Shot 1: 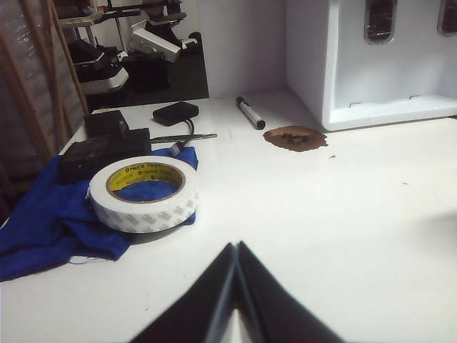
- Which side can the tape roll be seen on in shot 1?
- Left
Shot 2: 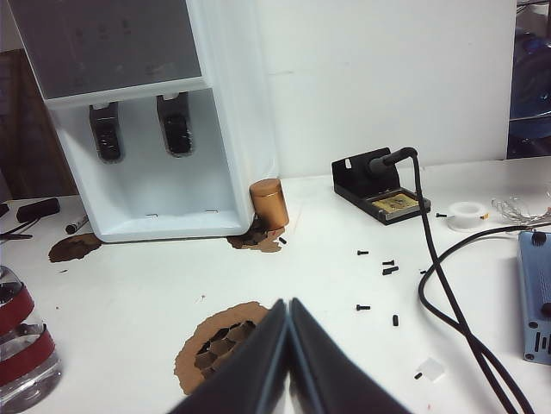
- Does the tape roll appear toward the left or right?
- Right
